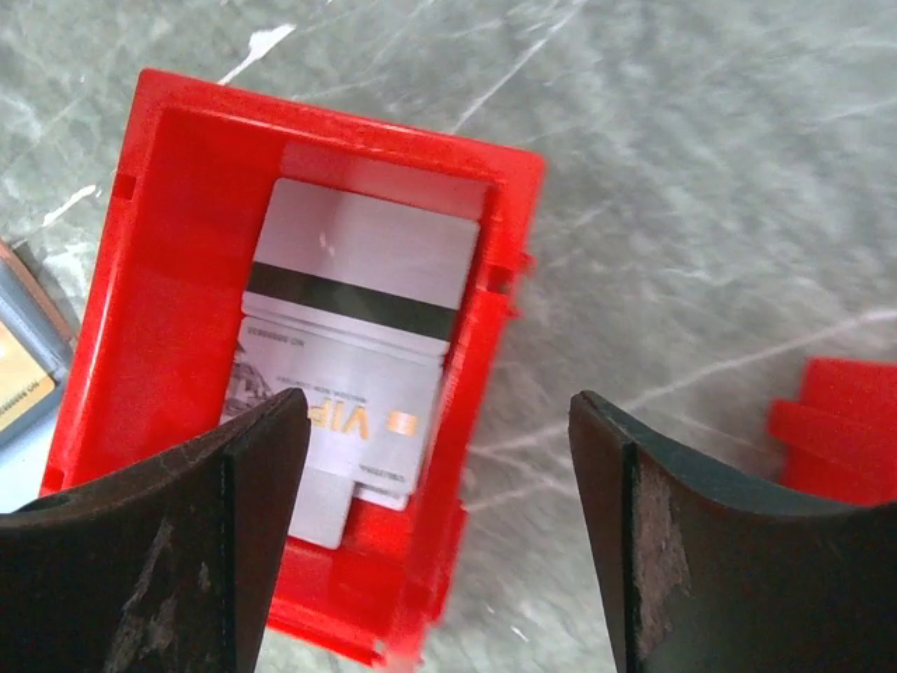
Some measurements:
how far to the small red bin at (206, 150) from the fingertips
Answer: 11.1 cm.
What's the lateral misalignment of the gold card relative to the jaws?
Answer: Left 18.2 cm.
How much distance separates the camera from the gold card?
Answer: 23.2 cm.
